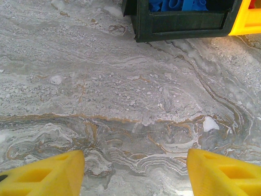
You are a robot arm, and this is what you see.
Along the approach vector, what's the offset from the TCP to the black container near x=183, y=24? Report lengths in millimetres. 123
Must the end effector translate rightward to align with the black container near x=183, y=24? Yes
